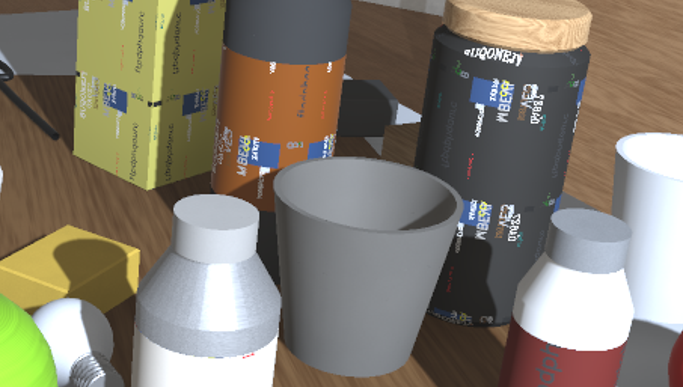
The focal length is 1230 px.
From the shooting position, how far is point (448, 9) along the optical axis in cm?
55.8

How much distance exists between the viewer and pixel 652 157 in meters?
0.651

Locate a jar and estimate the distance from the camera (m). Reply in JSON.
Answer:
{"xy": [501, 136], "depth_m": 0.552}

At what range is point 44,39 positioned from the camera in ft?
3.088

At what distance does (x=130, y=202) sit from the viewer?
26.83 inches

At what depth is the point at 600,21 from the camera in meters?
1.118

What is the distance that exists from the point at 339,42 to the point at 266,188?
7.8cm

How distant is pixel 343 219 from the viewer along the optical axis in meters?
0.579

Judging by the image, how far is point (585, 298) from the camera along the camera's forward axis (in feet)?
1.506

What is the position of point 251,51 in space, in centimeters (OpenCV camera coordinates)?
(-4.2, -6.6, 56.8)

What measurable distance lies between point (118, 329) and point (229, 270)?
6.00 inches

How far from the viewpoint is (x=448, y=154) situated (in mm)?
565

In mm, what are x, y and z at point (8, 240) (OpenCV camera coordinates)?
(-171, 24, 621)
